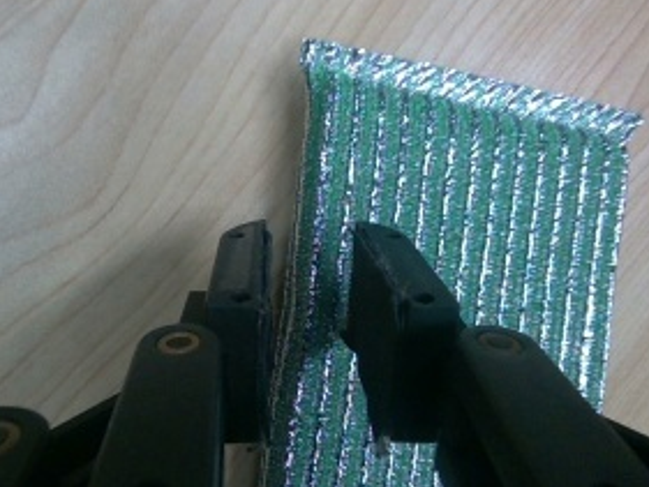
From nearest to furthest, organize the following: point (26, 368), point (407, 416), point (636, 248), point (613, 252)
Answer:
point (407, 416)
point (26, 368)
point (613, 252)
point (636, 248)

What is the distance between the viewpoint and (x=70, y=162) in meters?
0.111

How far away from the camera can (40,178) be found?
10.9 cm

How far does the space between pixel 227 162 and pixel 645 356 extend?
0.443 feet

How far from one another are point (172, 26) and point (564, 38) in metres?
0.112

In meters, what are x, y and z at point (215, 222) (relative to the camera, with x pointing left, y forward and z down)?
(0.027, 0.122, -0.005)

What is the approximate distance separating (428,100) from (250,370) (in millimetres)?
77

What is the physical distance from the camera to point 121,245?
0.115 m

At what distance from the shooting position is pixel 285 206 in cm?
12.3

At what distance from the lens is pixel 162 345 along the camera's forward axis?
0.069 m

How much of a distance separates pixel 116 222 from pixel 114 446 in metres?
0.074

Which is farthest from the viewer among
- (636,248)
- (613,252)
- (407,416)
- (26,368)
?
(636,248)

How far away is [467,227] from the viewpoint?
121 millimetres

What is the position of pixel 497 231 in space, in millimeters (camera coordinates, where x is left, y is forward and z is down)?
(-40, 124, -3)

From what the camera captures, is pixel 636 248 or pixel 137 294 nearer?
pixel 137 294

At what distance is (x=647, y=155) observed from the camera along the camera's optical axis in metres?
0.162

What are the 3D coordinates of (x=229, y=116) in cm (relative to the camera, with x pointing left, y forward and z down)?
(2.4, 12.4, -3.2)

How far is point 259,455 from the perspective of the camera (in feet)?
0.393

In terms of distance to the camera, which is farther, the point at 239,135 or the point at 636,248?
the point at 636,248

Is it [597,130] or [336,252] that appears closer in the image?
[336,252]

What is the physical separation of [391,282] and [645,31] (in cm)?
13.6

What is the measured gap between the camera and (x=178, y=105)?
120 mm

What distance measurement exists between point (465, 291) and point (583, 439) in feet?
0.212
